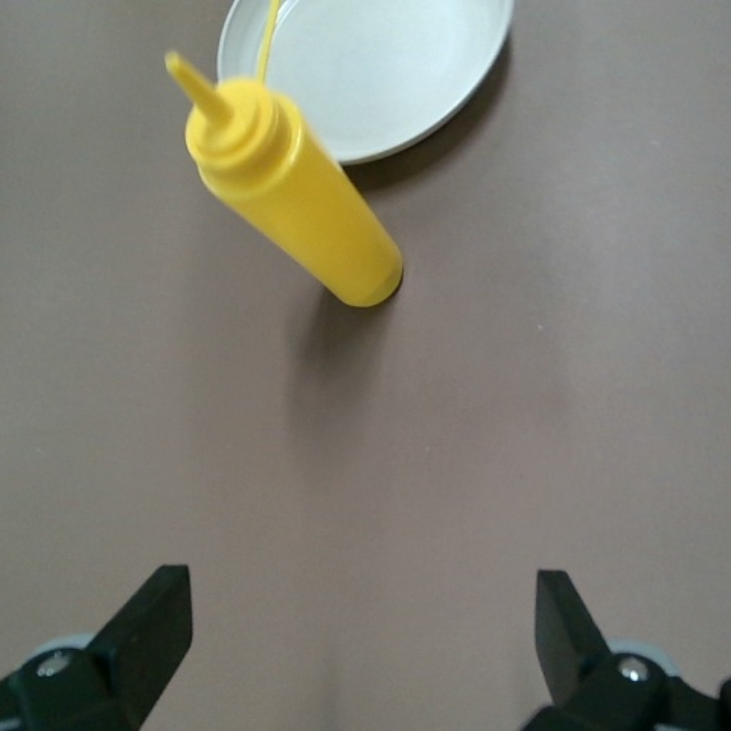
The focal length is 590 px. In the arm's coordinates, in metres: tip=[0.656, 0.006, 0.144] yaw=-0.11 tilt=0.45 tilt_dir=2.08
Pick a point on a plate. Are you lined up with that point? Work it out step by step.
Plate: at (378, 72)
Spot straight below the gripper: (460, 552)
Gap right in the picture ≈ -0.042 m
Gap up in the picture ≈ 0.294 m
Picture right, in the arm's axes = (cos(yaw), sin(yaw)) = (cos(-0.11), sin(-0.11)) = (0.994, -0.110)
Picture up, in the arm's axes = (-sin(yaw), cos(yaw)) = (0.110, 0.994)
Move = gap right × picture right + gap up × picture up = -0.042 × (0.994, -0.110) + 0.294 × (0.110, 0.994) = (-0.009, 0.297) m
Target = tip + move = (0.656, 0.006) + (-0.009, 0.297) = (0.647, 0.303) m
Length of the move = √((-0.009)² + 0.297²) = 0.297 m
Lined up (within 0.02 m)? 0.297 ≥ 0.02, so no
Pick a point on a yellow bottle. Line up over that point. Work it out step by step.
Yellow bottle: at (259, 159)
Spot straight below the gripper: (460, 552)
Gap right in the picture ≈ -0.043 m
Gap up in the picture ≈ 0.145 m
Picture right, in the arm's axes = (cos(yaw), sin(yaw)) = (cos(-0.11), sin(-0.11)) = (0.994, -0.110)
Picture up, in the arm's axes = (-sin(yaw), cos(yaw)) = (0.110, 0.994)
Move = gap right × picture right + gap up × picture up = -0.043 × (0.994, -0.110) + 0.145 × (0.110, 0.994) = (-0.027, 0.149) m
Target = tip + move = (0.656, 0.006) + (-0.027, 0.149) = (0.629, 0.155) m
Length of the move = √((-0.027)² + 0.149²) = 0.151 m
Lined up already (within 0.02 m)? 0.151 ≥ 0.02, so no
